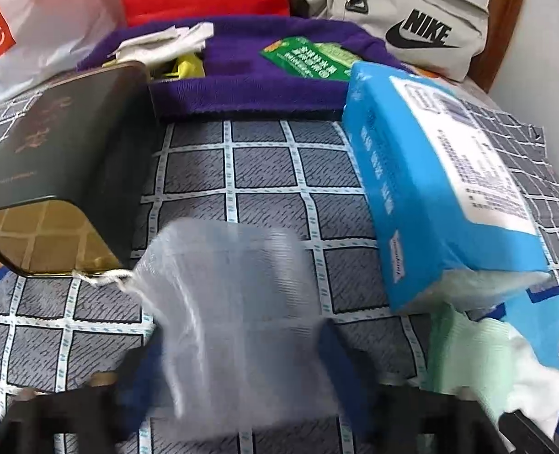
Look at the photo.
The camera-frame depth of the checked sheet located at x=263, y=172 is 6.7 inches.
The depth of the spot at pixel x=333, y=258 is 5.5 inches.
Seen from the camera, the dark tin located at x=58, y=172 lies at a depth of 3.0 inches.
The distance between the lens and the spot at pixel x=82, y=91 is 4.4 inches.
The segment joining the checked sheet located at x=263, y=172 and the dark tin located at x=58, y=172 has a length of 4.6 inches.
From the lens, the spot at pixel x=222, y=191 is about 6.2 inches away.
